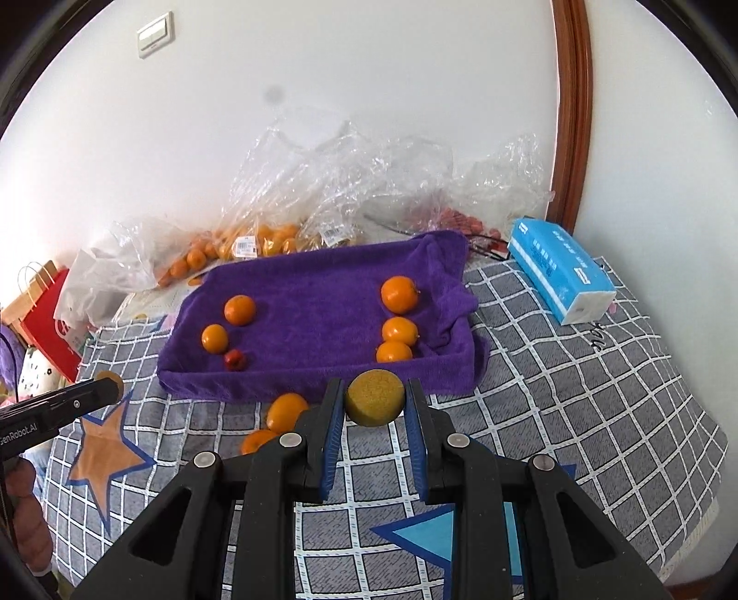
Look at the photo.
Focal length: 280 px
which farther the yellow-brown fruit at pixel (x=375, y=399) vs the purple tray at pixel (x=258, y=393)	The purple tray.
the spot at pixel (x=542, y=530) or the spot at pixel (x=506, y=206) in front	The spot at pixel (x=542, y=530).
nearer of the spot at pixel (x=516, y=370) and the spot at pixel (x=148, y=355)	The spot at pixel (x=516, y=370).
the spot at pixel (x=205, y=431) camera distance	23.0 cm.
